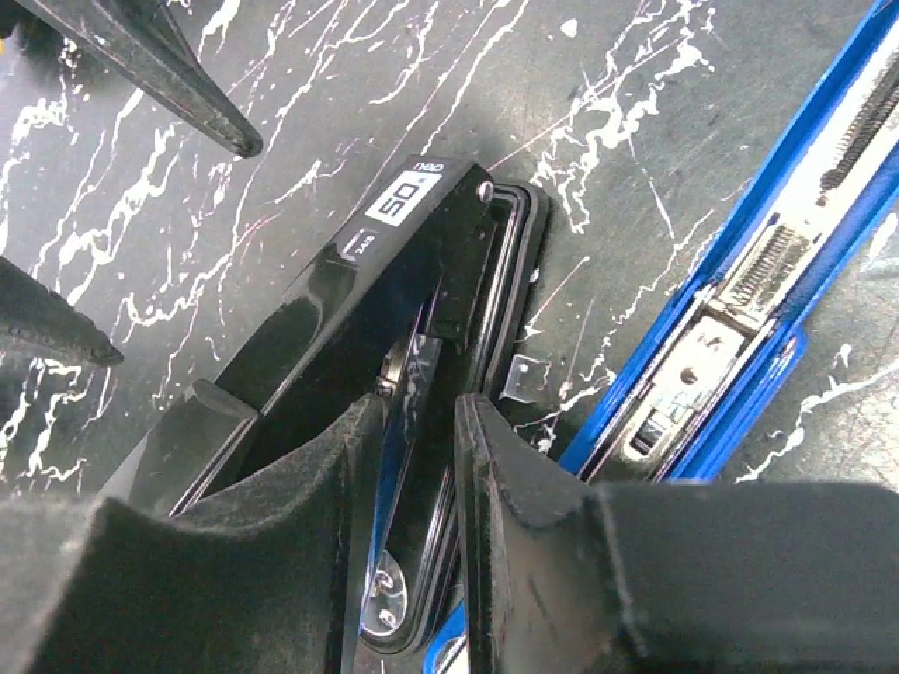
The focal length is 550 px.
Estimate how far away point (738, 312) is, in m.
0.116
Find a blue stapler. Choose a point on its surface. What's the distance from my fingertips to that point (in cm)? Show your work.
Where the fingertips would meet: pixel (420, 404), depth ≈ 14.9 cm
Blue stapler: pixel (725, 343), depth ≈ 11.7 cm
Ahead = object depth - fingertip depth = 11.7 - 14.9 = -3.2 cm
Right of the fingertips ≈ 6.7 cm
Down from the fingertips ≈ -1.7 cm
Total distance = sqrt(ahead^2 + right^2 + down^2) = sqrt((-3.2)^2 + 6.7^2 + (-1.7)^2) = 7.6 cm
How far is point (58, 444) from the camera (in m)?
0.308
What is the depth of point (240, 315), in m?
0.234
